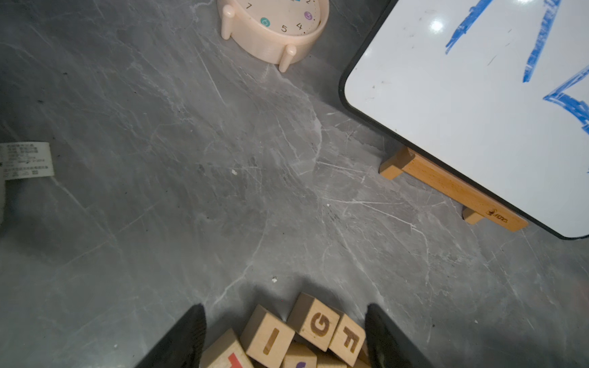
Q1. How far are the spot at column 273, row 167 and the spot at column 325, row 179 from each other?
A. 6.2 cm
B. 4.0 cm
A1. A.

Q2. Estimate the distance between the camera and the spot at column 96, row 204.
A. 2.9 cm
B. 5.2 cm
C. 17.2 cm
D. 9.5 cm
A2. C.

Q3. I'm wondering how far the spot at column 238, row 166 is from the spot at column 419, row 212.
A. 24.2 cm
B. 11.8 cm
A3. A.

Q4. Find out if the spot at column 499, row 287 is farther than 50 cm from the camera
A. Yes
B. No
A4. B.

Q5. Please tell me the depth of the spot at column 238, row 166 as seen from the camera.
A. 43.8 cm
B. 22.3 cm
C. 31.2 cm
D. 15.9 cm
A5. B.

